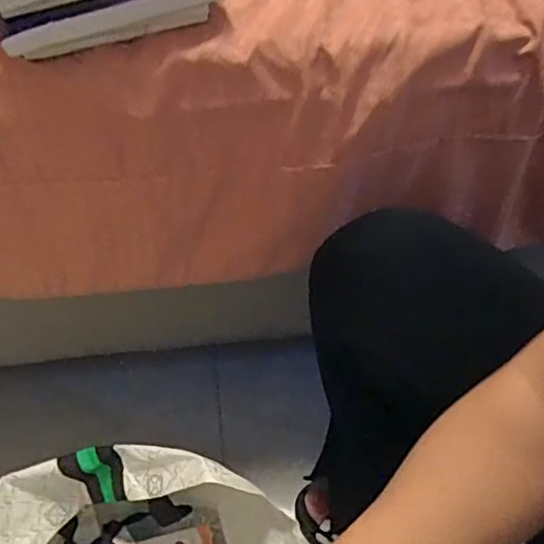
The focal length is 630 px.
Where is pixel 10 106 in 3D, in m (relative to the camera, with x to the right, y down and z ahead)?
(-0.203, -0.126, 0.508)

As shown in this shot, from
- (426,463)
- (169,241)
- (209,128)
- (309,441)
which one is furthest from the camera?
(309,441)

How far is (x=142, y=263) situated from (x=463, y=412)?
1.203 ft

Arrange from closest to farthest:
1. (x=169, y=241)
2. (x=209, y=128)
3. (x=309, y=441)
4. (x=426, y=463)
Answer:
(x=426, y=463), (x=209, y=128), (x=169, y=241), (x=309, y=441)

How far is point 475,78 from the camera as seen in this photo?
53.4 cm

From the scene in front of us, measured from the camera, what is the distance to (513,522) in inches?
13.44

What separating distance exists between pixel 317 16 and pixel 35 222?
0.991 ft

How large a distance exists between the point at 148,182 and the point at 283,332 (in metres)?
0.312

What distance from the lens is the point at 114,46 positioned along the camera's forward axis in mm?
504

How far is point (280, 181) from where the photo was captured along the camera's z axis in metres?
0.568

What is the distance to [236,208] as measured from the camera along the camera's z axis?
1.932 ft

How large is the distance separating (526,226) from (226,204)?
0.313 metres

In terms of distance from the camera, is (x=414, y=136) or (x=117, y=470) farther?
(x=117, y=470)

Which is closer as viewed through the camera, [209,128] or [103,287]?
[209,128]

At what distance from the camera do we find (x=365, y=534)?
0.357 meters

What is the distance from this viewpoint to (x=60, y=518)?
0.654 m

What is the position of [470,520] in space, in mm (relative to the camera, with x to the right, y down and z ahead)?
(114, 143, 344)

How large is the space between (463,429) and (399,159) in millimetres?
294

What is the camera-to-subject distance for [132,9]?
1.569ft

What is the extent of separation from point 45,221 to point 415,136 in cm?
34.0

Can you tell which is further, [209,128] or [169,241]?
[169,241]

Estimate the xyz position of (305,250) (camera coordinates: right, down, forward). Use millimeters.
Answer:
(34, -19, 631)

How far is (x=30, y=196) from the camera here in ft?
1.836
